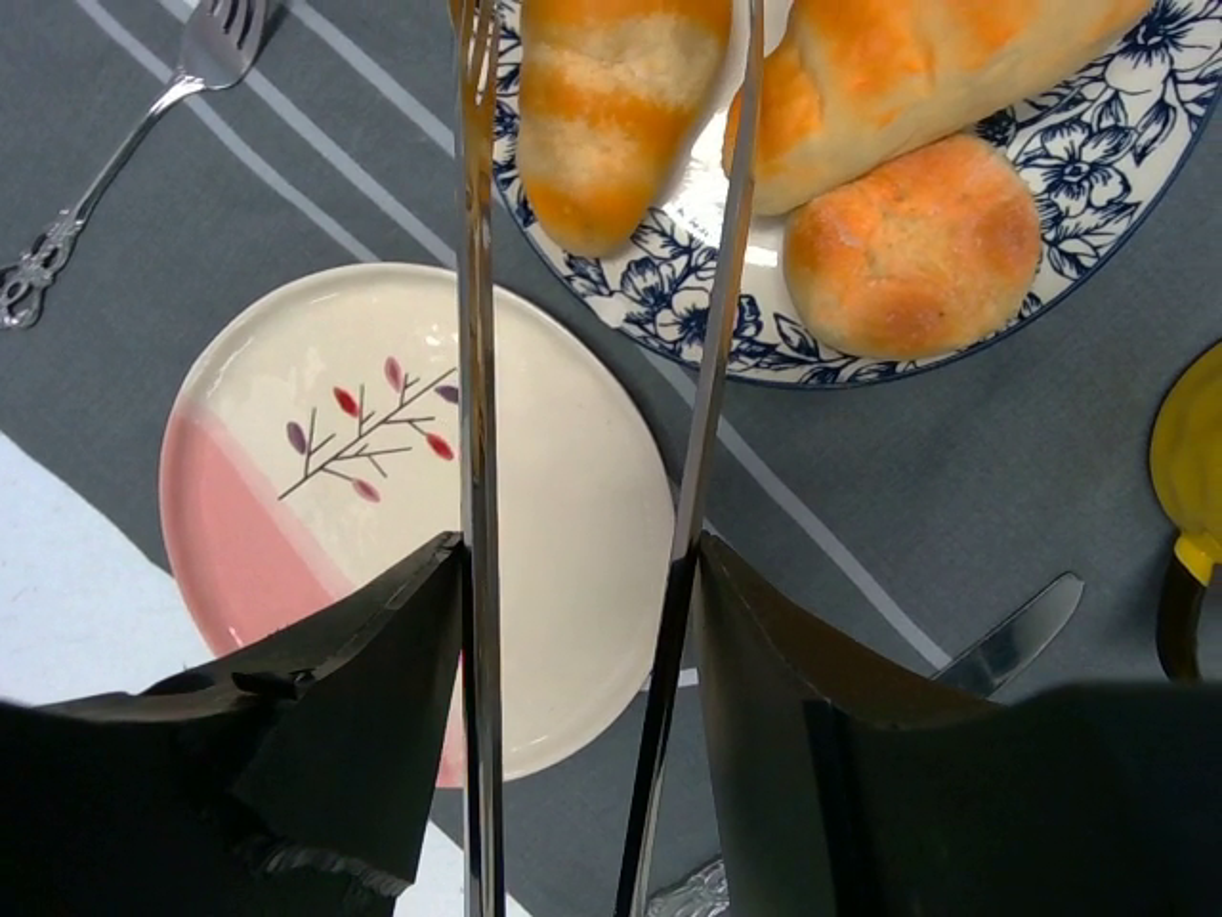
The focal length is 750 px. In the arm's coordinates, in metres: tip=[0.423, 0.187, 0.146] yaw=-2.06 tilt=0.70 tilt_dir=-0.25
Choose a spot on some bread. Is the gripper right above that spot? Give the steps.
Bread: pixel (617, 71)
Spot straight below the gripper: (661, 446)
Gap right in the picture: about -0.008 m
Gap up in the picture: about 0.111 m
Picture right, in the arm's axes = (cos(yaw), sin(yaw)) = (cos(-2.06), sin(-2.06)) = (-0.470, -0.883)
Picture up, in the arm's axes = (-sin(yaw), cos(yaw)) = (0.883, -0.470)
Move = gap right * picture right + gap up * picture up = -0.008 * (-0.470, -0.883) + 0.111 * (0.883, -0.470) = (0.102, -0.045) m
Target = tip + move = (0.423, 0.187) + (0.102, -0.045) = (0.525, 0.142) m
Length of the move = sqrt(0.102^2 + (-0.045)^2) = 0.111 m
Lined up (within 0.02 m)? 0.111 >= 0.02, so no
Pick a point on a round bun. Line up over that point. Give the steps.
Round bun: pixel (913, 258)
Spot straight below the gripper: (661, 446)
Gap right in the picture: about 0.072 m
Gap up in the picture: about 0.062 m
Picture right, in the arm's axes = (cos(yaw), sin(yaw)) = (cos(-2.06), sin(-2.06)) = (-0.470, -0.883)
Picture up, in the arm's axes = (-sin(yaw), cos(yaw)) = (0.883, -0.470)
Move = gap right * picture right + gap up * picture up = 0.072 * (-0.470, -0.883) + 0.062 * (0.883, -0.470) = (0.021, -0.093) m
Target = tip + move = (0.423, 0.187) + (0.021, -0.093) = (0.444, 0.094) m
Length of the move = sqrt(0.021^2 + (-0.093)^2) = 0.095 m
Lined up already (within 0.02 m)? 0.095 >= 0.02, so no
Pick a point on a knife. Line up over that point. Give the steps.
Knife: pixel (1020, 639)
Spot straight below the gripper: (661, 446)
Gap right in the picture: about 0.129 m
Gap up in the picture: about -0.065 m
Picture right, in the arm's axes = (cos(yaw), sin(yaw)) = (cos(-2.06), sin(-2.06)) = (-0.470, -0.883)
Picture up, in the arm's axes = (-sin(yaw), cos(yaw)) = (0.883, -0.470)
Move = gap right * picture right + gap up * picture up = 0.129 * (-0.470, -0.883) + (-0.065) * (0.883, -0.470) = (-0.118, -0.083) m
Target = tip + move = (0.423, 0.187) + (-0.118, -0.083) = (0.305, 0.104) m
Length of the move = sqrt((-0.118)^2 + (-0.083)^2) = 0.144 m
Lined up already (within 0.02 m)? 0.144 >= 0.02, so no
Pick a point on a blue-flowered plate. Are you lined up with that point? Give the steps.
Blue-flowered plate: pixel (1100, 144)
Spot straight below the gripper: (661, 446)
Gap right in the picture: about 0.128 m
Gap up in the picture: about 0.096 m
Picture right, in the arm's axes = (cos(yaw), sin(yaw)) = (cos(-2.06), sin(-2.06)) = (-0.470, -0.883)
Picture up, in the arm's axes = (-sin(yaw), cos(yaw)) = (0.883, -0.470)
Move = gap right * picture right + gap up * picture up = 0.128 * (-0.470, -0.883) + 0.096 * (0.883, -0.470) = (0.025, -0.158) m
Target = tip + move = (0.423, 0.187) + (0.025, -0.158) = (0.448, 0.029) m
Length of the move = sqrt(0.025^2 + (-0.158)^2) = 0.160 m
Lined up (within 0.02 m)? 0.160 >= 0.02, so no
